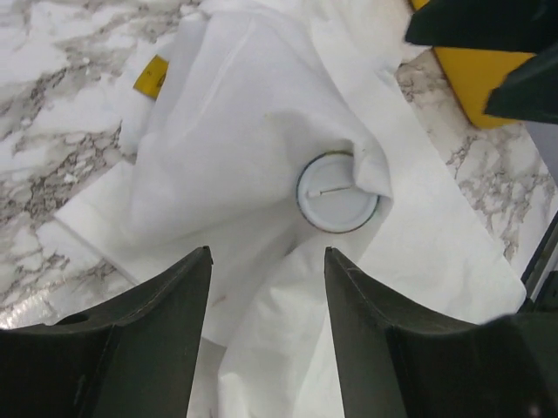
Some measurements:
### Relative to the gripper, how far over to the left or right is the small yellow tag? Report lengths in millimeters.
101 left

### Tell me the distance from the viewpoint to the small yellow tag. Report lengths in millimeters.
278

